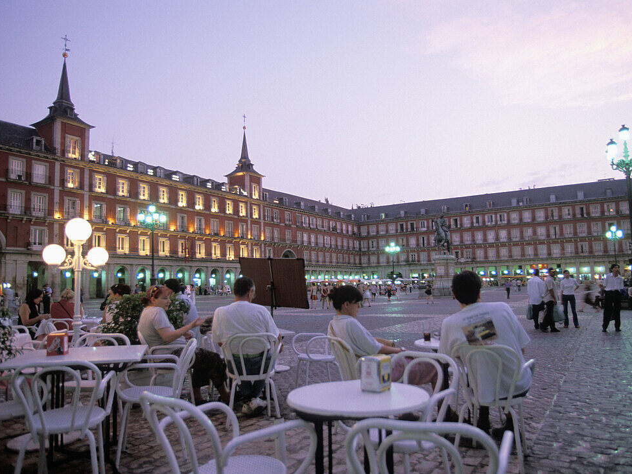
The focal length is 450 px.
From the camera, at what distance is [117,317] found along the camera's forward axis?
5.13 meters

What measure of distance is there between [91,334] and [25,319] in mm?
4133

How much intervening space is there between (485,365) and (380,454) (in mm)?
1664

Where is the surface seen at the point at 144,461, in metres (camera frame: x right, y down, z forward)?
(-1.23, 1.61, 3.28)

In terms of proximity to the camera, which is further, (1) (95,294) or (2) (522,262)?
(2) (522,262)

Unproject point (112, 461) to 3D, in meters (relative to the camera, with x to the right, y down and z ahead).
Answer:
(-1.38, 1.53, 3.11)

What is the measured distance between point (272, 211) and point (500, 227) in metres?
30.0

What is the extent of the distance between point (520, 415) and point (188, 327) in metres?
2.96

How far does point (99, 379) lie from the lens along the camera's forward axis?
277 centimetres

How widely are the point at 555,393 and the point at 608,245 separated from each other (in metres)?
56.7

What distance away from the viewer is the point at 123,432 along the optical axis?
3.36m

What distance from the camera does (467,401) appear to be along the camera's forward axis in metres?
3.15

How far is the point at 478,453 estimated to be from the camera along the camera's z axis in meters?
3.21

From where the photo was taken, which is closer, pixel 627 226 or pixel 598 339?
pixel 598 339

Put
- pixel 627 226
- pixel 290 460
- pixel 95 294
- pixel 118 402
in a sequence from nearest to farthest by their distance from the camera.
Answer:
pixel 290 460 < pixel 118 402 < pixel 95 294 < pixel 627 226

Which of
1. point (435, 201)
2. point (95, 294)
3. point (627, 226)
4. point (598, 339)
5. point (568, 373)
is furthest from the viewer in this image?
point (435, 201)

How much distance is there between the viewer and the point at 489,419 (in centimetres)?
388

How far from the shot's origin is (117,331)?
5.10 m

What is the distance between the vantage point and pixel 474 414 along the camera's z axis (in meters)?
3.02

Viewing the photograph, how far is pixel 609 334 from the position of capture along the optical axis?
871cm

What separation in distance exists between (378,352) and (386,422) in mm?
1955

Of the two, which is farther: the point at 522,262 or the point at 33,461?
the point at 522,262

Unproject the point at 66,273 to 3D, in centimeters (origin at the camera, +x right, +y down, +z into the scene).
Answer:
(-1632, 242, 3003)
